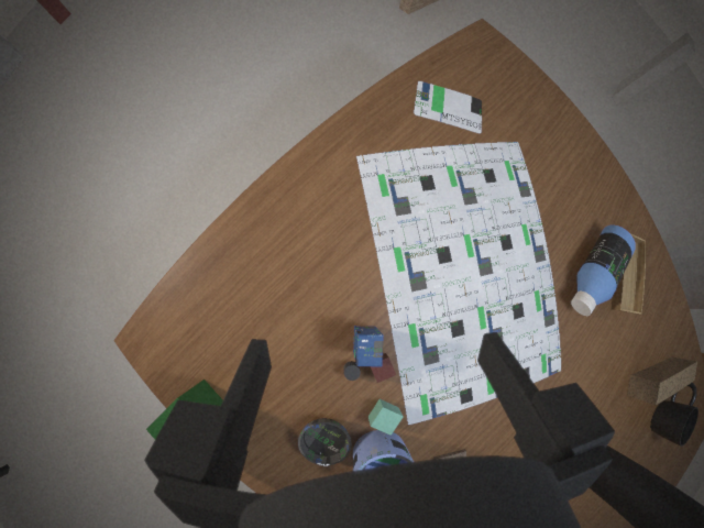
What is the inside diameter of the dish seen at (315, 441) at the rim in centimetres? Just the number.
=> 5.0
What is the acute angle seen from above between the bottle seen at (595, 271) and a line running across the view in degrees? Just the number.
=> 44
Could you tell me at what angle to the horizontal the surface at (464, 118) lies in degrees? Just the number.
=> 0
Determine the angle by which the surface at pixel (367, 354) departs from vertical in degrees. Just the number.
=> 90
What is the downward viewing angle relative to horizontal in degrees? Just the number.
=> 85
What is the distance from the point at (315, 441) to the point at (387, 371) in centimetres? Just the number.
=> 11.4
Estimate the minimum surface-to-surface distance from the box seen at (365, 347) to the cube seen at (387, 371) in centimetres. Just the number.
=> 0.5
